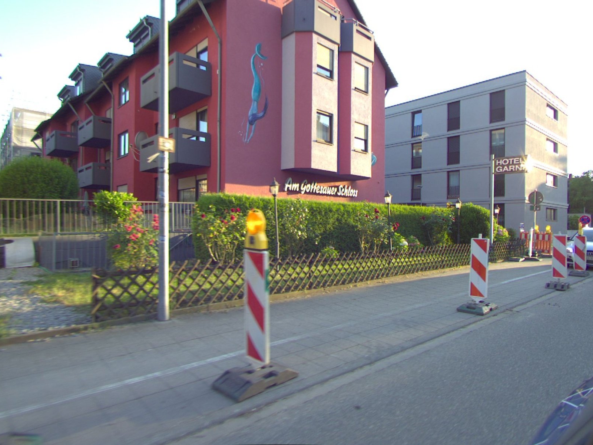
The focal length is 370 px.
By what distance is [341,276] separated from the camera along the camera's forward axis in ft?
29.0

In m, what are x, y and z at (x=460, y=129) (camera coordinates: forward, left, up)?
(32.03, -13.93, 7.60)

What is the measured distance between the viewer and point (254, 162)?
14.9 meters

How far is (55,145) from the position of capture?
25.0 metres

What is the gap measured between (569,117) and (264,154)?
35.2 metres

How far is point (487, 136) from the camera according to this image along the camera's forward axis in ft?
101

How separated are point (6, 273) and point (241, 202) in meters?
5.73

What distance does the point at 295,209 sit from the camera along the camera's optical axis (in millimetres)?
11556

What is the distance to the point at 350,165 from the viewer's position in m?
17.2

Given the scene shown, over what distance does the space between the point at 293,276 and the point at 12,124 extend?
44.2m

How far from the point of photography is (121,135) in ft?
65.5

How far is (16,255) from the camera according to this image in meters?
9.04

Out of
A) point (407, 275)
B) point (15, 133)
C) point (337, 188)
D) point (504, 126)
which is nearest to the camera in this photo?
point (407, 275)

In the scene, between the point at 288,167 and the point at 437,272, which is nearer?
the point at 437,272

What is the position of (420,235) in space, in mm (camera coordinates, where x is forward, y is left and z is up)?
(16691, -5480, -543)

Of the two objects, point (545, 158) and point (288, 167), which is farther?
point (545, 158)

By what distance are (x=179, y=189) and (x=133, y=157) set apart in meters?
3.40

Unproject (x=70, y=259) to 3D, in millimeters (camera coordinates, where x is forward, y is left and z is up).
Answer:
(10248, 6471, -1014)

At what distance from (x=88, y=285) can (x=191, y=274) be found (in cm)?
239

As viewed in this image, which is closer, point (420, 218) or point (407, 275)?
point (407, 275)

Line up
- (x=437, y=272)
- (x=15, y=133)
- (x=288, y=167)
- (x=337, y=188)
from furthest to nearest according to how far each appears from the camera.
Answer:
(x=15, y=133) > (x=337, y=188) > (x=288, y=167) > (x=437, y=272)

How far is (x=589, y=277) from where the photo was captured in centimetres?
1081

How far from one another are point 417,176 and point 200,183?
26.5 m
